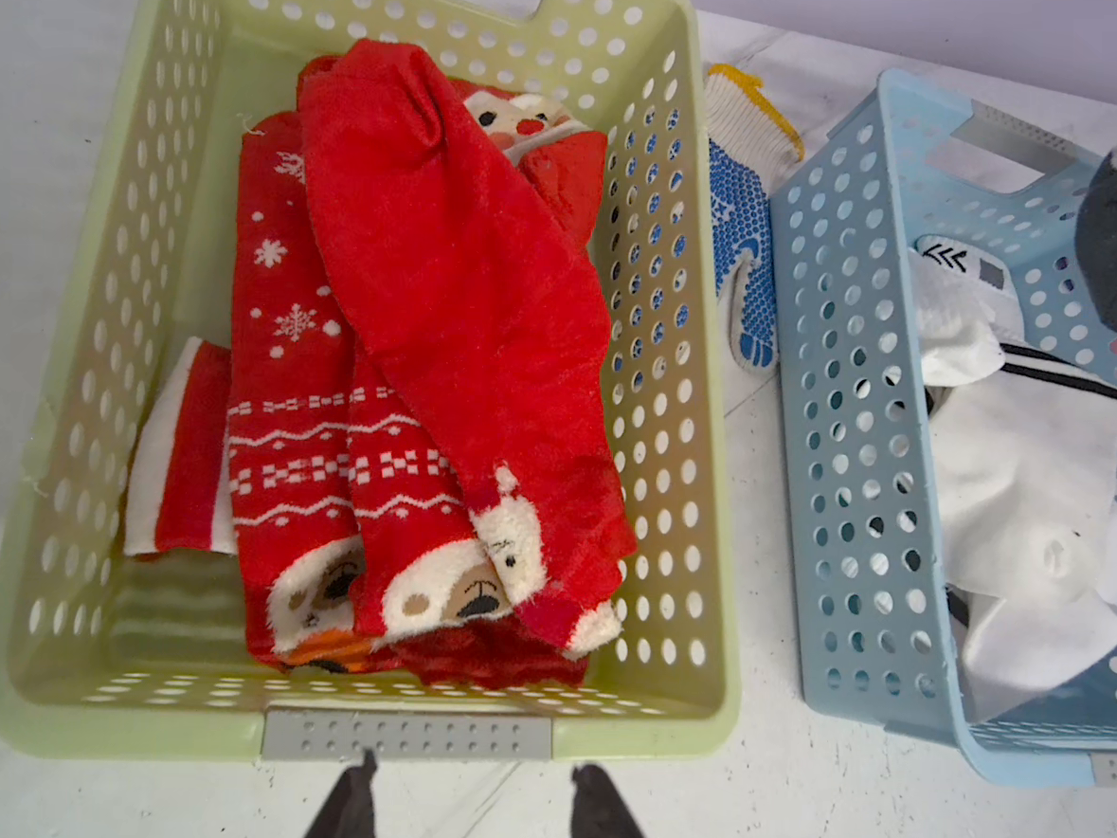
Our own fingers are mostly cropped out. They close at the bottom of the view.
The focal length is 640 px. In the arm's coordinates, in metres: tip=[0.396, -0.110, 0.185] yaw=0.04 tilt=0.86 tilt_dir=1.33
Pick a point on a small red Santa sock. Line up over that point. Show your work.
Small red Santa sock: at (292, 343)
Going straight down, the gripper lands at: (391, 751)
Offset right in the picture ≈ -0.035 m
Offset up in the picture ≈ 0.126 m
Picture right, in the arm's axes = (cos(yaw), sin(yaw)) = (cos(0.04), sin(0.04)) = (0.999, 0.040)
Picture up, in the arm's axes = (-sin(yaw), cos(yaw)) = (-0.040, 0.999)
Move = offset right × picture right + offset up × picture up = -0.035 × (0.999, 0.040) + 0.126 × (-0.040, 0.999) = (-0.040, 0.124) m
New position = tip + move = (0.396, -0.110) + (-0.040, 0.124) = (0.356, 0.014) m
Length of the move = √((-0.040)² + 0.124²) = 0.130 m
Lined up already (within 0.02 m)? 0.130 ≥ 0.02, so no
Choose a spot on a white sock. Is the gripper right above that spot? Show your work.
White sock: at (1024, 430)
Going straight down, the gripper lands at: (391, 751)
Offset right in the picture ≈ 0.293 m
Offset up in the picture ≈ 0.117 m
Picture right, in the arm's axes = (cos(yaw), sin(yaw)) = (cos(0.04), sin(0.04)) = (0.999, 0.040)
Picture up, in the arm's axes = (-sin(yaw), cos(yaw)) = (-0.040, 0.999)
Move = offset right × picture right + offset up × picture up = 0.293 × (0.999, 0.040) + 0.117 × (-0.040, 0.999) = (0.288, 0.129) m
New position = tip + move = (0.396, -0.110) + (0.288, 0.129) = (0.684, 0.019) m
Length of the move = √(0.288² + 0.129²) = 0.316 m
Lined up (within 0.02 m)? 0.316 ≥ 0.02, so no
